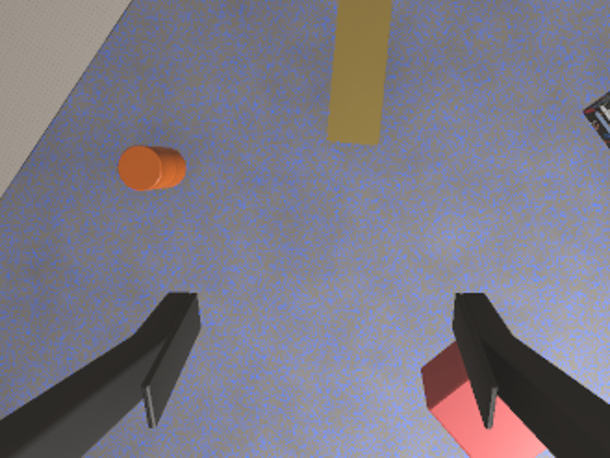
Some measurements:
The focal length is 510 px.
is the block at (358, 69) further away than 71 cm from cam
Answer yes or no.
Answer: no
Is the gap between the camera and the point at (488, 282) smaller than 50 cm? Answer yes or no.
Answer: yes
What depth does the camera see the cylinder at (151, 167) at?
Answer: Looks like 32.3 cm.
